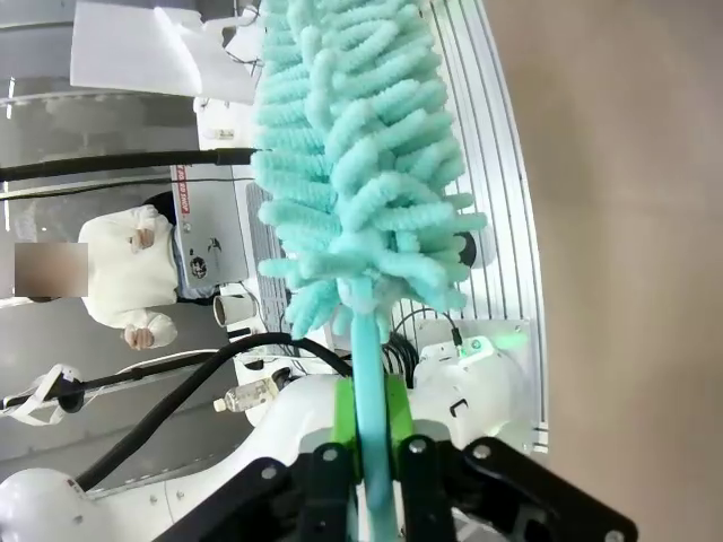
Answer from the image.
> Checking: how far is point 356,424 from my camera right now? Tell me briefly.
120mm, roughly.
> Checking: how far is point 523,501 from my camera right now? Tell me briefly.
82mm, roughly.
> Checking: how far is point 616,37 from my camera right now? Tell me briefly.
295mm, roughly.
